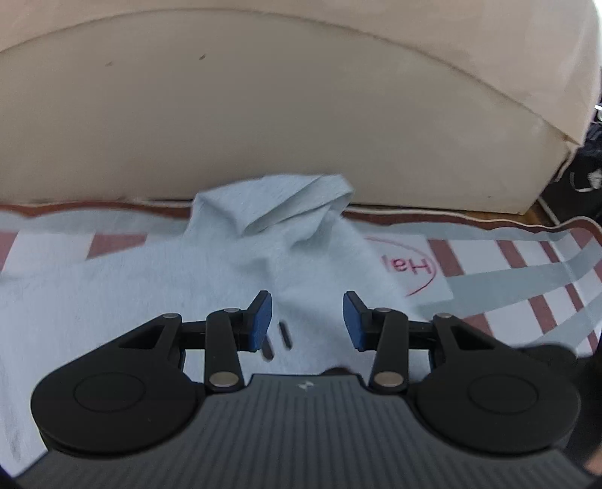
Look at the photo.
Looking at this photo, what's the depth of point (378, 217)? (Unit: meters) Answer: Close to 0.376 m.
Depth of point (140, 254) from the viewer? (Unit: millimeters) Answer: The depth is 265 mm.
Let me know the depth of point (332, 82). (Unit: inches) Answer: Roughly 9.3 in from the viewpoint.
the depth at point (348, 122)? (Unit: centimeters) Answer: Maybe 27.6 cm.
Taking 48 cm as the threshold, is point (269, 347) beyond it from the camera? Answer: no
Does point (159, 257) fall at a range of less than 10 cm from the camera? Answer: no
